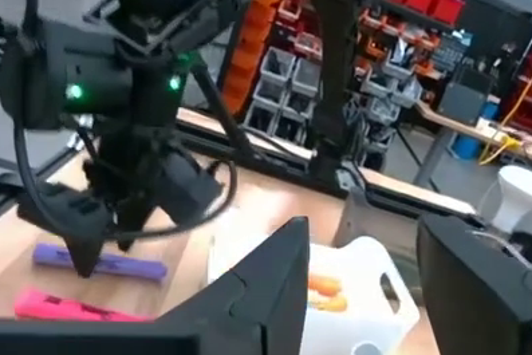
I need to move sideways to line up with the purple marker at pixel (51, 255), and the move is 26 cm to the left.
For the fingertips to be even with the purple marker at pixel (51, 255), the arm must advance 25 cm.
